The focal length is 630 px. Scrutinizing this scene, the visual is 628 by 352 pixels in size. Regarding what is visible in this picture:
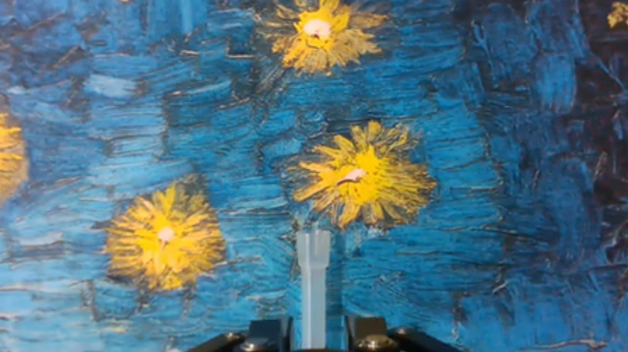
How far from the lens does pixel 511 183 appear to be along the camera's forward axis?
0.941ft

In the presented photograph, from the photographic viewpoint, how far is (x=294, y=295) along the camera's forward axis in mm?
293

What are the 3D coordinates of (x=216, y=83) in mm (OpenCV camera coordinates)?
(-45, -43, 289)

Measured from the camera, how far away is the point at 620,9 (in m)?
0.285

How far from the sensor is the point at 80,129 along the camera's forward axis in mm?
289

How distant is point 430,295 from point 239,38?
0.146m

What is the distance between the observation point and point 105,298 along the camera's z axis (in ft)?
0.954

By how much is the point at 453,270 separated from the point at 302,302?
7.0cm

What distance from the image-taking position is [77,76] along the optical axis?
0.289m

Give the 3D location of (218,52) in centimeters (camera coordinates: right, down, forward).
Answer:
(-4.3, -5.7, 28.8)

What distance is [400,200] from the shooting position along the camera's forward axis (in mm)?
288

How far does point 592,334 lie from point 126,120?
233 millimetres

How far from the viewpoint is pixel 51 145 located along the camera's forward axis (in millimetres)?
289

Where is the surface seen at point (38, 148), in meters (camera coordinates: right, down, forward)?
(-0.124, -0.012, 0.289)

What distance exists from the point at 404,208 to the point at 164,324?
0.121 meters

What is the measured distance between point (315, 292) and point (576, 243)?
12.1 cm

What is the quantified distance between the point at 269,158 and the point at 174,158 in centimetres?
4.3

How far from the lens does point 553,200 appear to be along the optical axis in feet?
0.940
